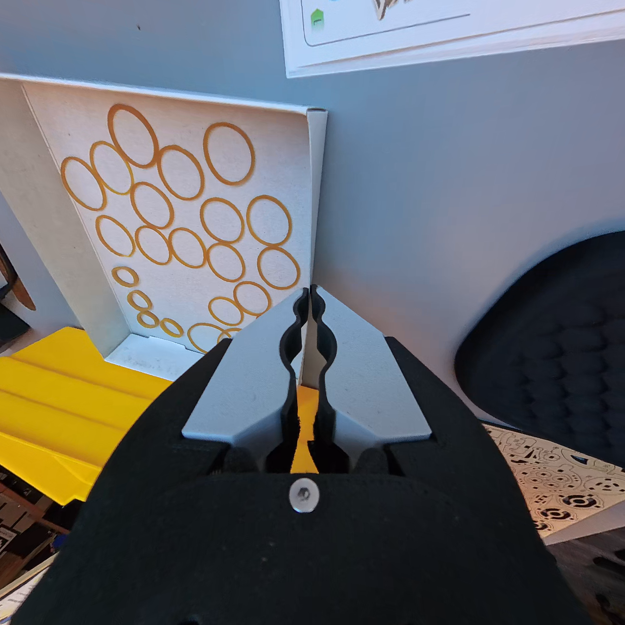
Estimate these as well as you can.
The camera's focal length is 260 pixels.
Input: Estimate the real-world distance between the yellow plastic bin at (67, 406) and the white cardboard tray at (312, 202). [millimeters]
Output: About 221mm, straight-line.
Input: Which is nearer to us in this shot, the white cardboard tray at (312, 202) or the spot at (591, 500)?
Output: It looks like the white cardboard tray at (312, 202) is nearer.
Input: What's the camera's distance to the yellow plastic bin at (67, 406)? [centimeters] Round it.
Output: Depth: 19cm.
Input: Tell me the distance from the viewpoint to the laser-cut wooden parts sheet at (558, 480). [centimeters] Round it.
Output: I'd say 21cm.
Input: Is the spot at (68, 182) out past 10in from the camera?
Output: nope
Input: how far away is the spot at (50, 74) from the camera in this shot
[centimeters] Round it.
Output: Looks like 13cm.
